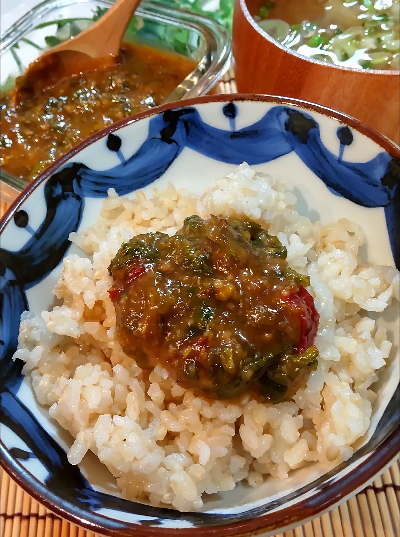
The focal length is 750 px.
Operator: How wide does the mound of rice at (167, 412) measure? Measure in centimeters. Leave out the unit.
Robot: 11.6
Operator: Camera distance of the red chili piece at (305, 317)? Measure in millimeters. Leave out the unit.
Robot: 217
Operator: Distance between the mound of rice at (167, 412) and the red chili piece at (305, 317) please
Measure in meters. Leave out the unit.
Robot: 0.052
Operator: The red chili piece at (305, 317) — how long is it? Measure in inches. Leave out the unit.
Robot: 0.7
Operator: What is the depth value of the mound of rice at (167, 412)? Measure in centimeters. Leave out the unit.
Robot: 23.0
